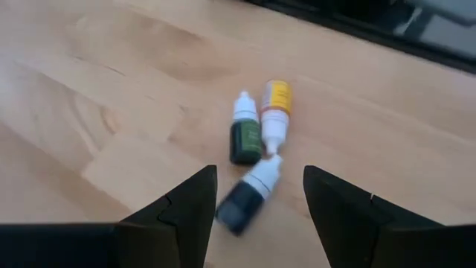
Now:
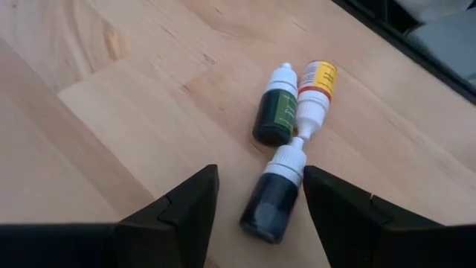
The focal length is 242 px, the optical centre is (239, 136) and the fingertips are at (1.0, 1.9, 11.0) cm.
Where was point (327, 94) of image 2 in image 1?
[284, 110]
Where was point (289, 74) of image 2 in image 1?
[247, 102]
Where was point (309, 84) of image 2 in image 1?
[267, 105]
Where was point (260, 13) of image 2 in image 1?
[220, 52]
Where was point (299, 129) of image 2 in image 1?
[266, 146]
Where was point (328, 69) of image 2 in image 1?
[280, 86]
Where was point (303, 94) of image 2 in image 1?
[263, 115]
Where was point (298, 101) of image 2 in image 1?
[261, 122]
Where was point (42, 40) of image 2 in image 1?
[60, 136]
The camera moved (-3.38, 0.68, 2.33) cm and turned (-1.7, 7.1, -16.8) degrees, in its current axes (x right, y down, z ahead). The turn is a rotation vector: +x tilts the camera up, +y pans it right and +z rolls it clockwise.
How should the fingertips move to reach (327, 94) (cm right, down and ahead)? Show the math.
Same point in image 1: (284, 110)
Lens distortion: small
With the camera's turn undone = (284, 110) rotated by (1.7, -7.1, 16.8) degrees = (261, 113)
Parallax in x = 261 - 327 = -66 px
Pixels from centre = 261 - 239 = 22 px
Depth = (focal length * move right - pixels from centre * move ahead) / parallax = (242 * (-3.38) - 22 * 2.33) / (-66) = (-817.96 - 51.26) / (-66) = -869.22 / (-66) = 13.2 cm
Right of the camera = (x - centre x) * depth / focal length = (327 - 239) * 13.2 / 242 = 4.8 cm
Down from the camera = (y - centre y) * depth / focal length = (94 - 136) * 13.2 / 242 = -2.3 cm
From the fingertips = (right, down, depth) - fingertips = (4.8, -2.3, 13.2) - (1.0, 1.9, 11.0) = (3.8, -4.2, 2.2) cm
Between the fingers? no
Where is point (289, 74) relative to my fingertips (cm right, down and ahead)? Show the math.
Same point in image 1: (247, 102)
Lens distortion: small
With the camera's turn undone = (247, 102) rotated by (1.7, -7.1, 16.8) degrees = (228, 94)
Parallax in x = 228 - 289 = -61 px
Pixels from centre = 228 - 239 = -11 px
Depth = (focal length * move right - pixels from centre * move ahead) / parallax = (242 * (-3.38) - (-11) * 2.33) / (-61) = (-817.96 - (-25.63)) / (-61) = -792.33 / (-61) = 13.0 cm
Right of the camera = (x - centre x) * depth / focal length = (289 - 239) * 13.0 / 242 = 2.7 cm
Down from the camera = (y - centre y) * depth / focal length = (74 - 136) * 13.0 / 242 = -3.3 cm
From the fingertips = (right, down, depth) - fingertips = (2.7, -3.3, 13.0) - (1.0, 1.9, 11.0) = (1.7, -5.2, 2.0) cm
Between the fingers? no
